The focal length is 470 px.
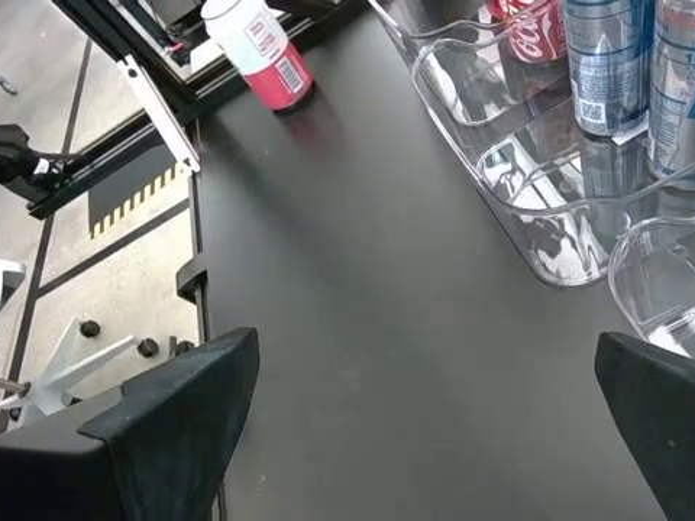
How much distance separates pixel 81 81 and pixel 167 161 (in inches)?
70.78

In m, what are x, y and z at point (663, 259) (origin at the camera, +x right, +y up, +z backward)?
(0.198, 0.001, -0.277)

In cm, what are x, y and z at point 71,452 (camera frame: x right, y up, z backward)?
(-3.1, -2.2, -5.6)

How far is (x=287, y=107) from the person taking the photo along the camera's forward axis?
0.56m

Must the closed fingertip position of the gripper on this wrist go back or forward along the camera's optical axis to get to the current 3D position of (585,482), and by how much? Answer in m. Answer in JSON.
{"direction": "forward", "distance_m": 0.135}

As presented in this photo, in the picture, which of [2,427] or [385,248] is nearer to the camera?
[385,248]

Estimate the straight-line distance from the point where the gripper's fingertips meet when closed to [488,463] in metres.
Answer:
0.20

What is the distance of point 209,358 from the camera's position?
8.7 cm

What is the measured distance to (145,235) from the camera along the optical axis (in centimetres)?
223.7

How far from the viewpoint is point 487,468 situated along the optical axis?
0.27 meters

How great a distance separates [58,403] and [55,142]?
7.409 feet

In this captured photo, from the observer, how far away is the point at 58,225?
273.1 cm

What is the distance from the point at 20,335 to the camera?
231.6cm

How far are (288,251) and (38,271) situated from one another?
262.4 cm

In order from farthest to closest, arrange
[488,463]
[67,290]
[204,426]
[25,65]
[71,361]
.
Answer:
1. [25,65]
2. [67,290]
3. [71,361]
4. [488,463]
5. [204,426]

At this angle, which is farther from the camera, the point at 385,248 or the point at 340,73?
the point at 340,73

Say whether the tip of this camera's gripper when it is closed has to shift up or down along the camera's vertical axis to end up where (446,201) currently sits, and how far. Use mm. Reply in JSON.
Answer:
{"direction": "up", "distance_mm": 68}

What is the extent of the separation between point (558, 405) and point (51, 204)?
0.74 meters

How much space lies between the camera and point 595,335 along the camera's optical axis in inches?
10.86

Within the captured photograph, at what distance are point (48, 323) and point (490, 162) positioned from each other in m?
2.42

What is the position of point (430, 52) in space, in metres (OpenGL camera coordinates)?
(0.058, 0.144, -0.322)

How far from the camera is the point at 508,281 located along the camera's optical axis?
0.32 m

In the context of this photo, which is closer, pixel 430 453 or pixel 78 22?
pixel 430 453

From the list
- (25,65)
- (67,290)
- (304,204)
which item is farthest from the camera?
(25,65)

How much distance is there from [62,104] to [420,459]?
4.12 m

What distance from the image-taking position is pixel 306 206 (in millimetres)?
460

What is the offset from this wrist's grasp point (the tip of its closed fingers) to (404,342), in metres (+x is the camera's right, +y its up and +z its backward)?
(0.023, -0.040, -0.230)
